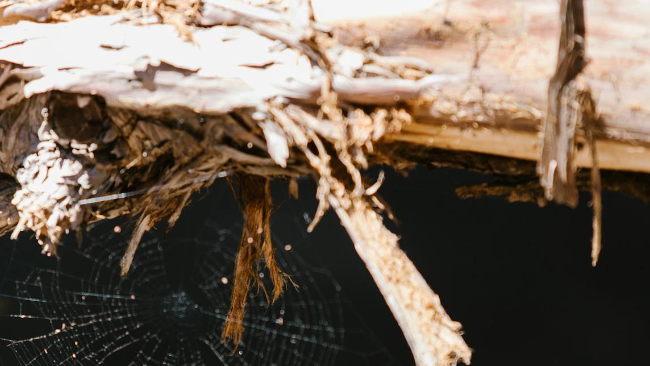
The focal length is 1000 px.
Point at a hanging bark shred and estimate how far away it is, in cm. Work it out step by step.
Pixel: (253, 254)
Edges: (235, 348), (259, 178)
Size in pixels = √((259 − 235)² + (348 − 178)²) = 172 px
Actual size ≈ 9.5 cm
Depth = focal length × actual size / size in pixels = 1000 × 9.5 / 172 = 55.2 cm
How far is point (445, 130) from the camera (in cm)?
46.5
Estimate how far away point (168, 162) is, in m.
0.51
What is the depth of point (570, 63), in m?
0.44
